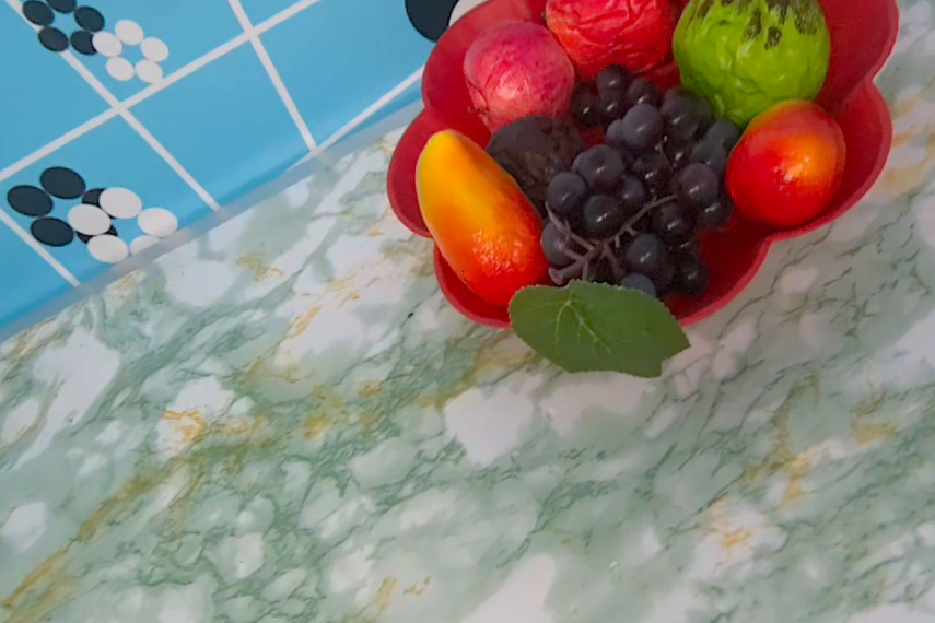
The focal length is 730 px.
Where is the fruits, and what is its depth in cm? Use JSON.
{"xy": [642, 110], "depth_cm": 32.4}
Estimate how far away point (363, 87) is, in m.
0.499
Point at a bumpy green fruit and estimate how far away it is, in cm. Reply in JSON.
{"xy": [751, 34], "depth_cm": 32.4}
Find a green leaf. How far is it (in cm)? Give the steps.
Location: (593, 329)
Opposite edges: (511, 321), (685, 335)
Apparent size = sqrt((685 - 511)^2 + (335 - 321)^2) = 175 px
Actual size: about 7.5 cm
Distance from the camera = focal length * actual size / apparent size = 730 * 7.5 / 175 = 31.3 cm
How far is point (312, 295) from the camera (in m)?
0.436
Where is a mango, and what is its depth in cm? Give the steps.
Location: (478, 214)
Opposite edges: (436, 245), (520, 188)
Apparent size = sqrt((520 - 436)^2 + (245 - 188)^2) = 102 px
Actual size: about 4.4 cm
Distance from the camera = focal length * actual size / apparent size = 730 * 4.4 / 102 = 31.5 cm
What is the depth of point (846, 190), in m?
0.303
